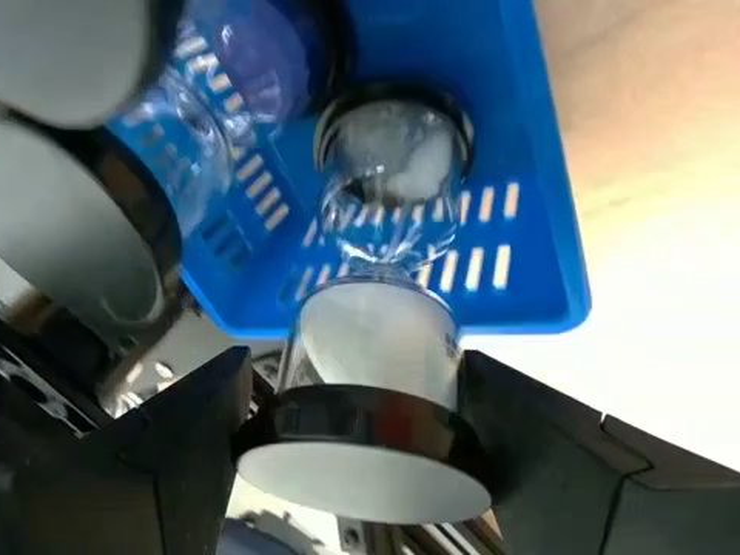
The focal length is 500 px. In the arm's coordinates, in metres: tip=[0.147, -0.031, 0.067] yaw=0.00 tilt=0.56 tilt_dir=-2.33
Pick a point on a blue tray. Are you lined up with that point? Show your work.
Blue tray: at (452, 45)
Going straight down, the gripper lands at: (351, 369)
Gap right in the picture ≈ -0.002 m
Gap up in the picture ≈ 0.044 m
Picture right, in the arm's axes = (cos(yaw), sin(yaw)) = (cos(0.00), sin(0.00)) = (1.000, 0.000)
Picture up, in the arm's axes = (-sin(yaw), cos(yaw)) = (0.000, 1.000)
Move = gap right × picture right + gap up × picture up = -0.002 × (1.000, 0.000) + 0.044 × (0.000, 1.000) = (-0.002, 0.044) m
Target = tip + move = (0.147, -0.031) + (-0.002, 0.044) = (0.145, 0.013) m
Distance to move = √((-0.002)² + 0.044²) = 0.044 m
Lined up (within 0.02 m)? 0.044 ≥ 0.02, so no
